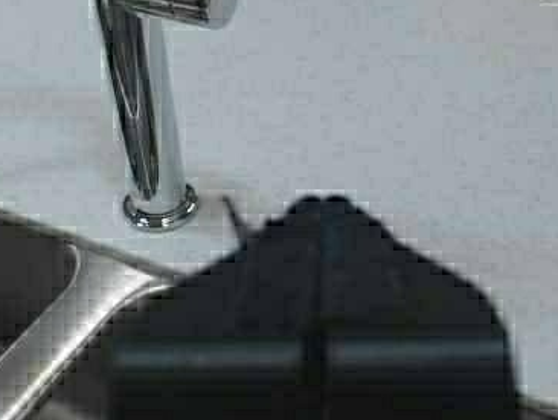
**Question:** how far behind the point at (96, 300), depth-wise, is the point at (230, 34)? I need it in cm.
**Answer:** 22.5 cm

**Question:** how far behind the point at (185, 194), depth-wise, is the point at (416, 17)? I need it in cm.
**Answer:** 17.9 cm

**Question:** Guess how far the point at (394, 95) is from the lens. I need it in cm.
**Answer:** 79.1 cm

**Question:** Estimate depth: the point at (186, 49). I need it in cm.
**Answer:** 86.3 cm

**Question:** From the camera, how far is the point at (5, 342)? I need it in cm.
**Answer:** 80.6 cm

